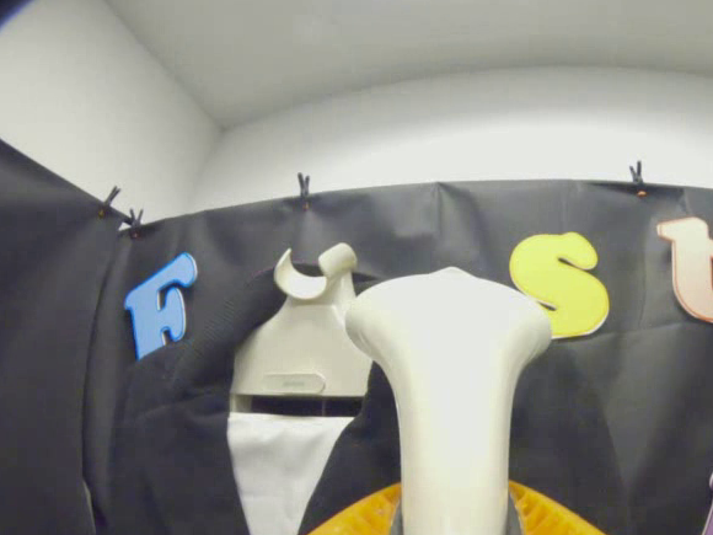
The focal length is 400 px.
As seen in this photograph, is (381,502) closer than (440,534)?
No

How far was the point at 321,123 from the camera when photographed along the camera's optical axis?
190.2cm

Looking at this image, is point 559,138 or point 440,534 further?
point 559,138

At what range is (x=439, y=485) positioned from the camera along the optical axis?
10.0 centimetres

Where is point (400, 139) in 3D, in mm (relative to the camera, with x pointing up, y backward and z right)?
(630, -1645, 154)

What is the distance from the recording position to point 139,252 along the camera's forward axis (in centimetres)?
108.4

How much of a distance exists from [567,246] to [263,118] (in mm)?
1944

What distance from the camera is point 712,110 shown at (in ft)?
3.935

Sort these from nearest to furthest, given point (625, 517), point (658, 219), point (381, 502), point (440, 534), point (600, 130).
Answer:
point (440, 534)
point (381, 502)
point (625, 517)
point (658, 219)
point (600, 130)

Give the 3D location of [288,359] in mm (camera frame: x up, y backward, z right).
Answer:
(-72, -275, -50)

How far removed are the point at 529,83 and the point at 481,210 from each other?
128.9cm

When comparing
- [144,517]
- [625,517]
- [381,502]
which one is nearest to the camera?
[381,502]

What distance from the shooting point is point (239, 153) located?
200.5cm

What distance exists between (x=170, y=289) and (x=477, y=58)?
69.14 inches

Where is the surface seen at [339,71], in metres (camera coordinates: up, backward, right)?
(1.158, -1.860, -0.156)

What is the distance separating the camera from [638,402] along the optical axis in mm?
519

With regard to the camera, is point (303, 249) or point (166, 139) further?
point (166, 139)

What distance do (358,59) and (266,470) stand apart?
6.776ft

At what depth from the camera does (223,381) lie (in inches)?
10.53

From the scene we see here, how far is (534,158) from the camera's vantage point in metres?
1.356

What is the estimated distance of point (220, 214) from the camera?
3.454 ft

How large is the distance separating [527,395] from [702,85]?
2274 mm

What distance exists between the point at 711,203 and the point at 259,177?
1725 mm
